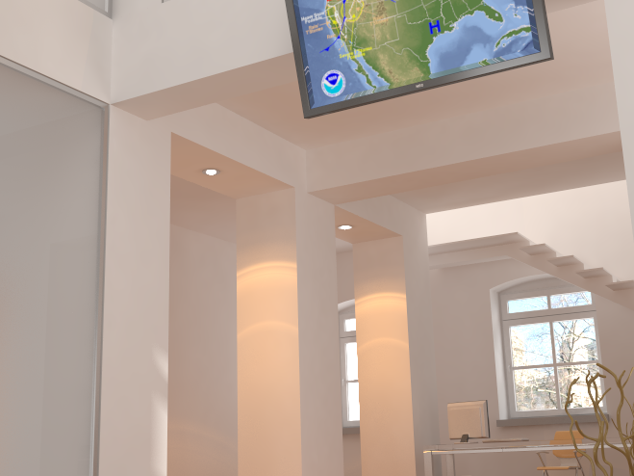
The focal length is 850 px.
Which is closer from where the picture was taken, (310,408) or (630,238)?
(310,408)

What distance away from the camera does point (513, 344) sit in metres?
12.6

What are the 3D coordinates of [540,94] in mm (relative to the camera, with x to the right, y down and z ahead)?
(1756, -1124, 6629)

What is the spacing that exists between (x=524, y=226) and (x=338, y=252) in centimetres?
268

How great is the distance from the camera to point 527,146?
21.9 ft

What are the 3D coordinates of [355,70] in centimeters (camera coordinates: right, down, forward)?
(21, -89, 455)

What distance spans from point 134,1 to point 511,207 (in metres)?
6.42

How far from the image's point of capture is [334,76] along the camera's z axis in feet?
15.1

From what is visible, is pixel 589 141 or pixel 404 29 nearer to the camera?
pixel 404 29

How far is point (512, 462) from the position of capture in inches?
401

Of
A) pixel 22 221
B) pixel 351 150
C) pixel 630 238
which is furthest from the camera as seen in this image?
pixel 630 238

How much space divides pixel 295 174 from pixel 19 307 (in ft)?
10.7

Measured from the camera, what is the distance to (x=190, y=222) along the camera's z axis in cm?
1009

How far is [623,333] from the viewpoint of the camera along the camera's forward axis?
32.1ft

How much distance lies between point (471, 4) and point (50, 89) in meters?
2.58

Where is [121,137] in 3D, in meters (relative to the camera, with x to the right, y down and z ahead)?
(-1.28, -0.66, 5.65)

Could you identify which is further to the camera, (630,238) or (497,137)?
(630,238)

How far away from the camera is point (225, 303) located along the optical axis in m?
10.8

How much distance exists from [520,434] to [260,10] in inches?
272

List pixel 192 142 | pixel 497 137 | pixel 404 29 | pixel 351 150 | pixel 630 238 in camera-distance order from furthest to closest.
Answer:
pixel 630 238, pixel 351 150, pixel 497 137, pixel 192 142, pixel 404 29

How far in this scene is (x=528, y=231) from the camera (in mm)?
10616

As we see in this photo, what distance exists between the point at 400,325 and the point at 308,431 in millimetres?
2386

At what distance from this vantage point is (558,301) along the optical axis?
1236cm
